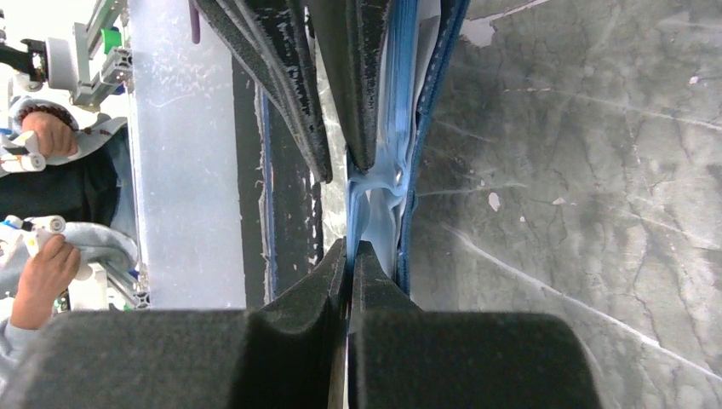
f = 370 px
Give the 3D distance separating the spot at pixel (54, 362) and the spot at pixel (208, 95). A rough figure will do.

41 cm

How much depth separates the spot at pixel (208, 95) from the spot at pixel (58, 182)? A rough figure will do.

48 cm

nearer the camera? the spot at pixel (197, 54) or the spot at pixel (691, 189)

the spot at pixel (691, 189)

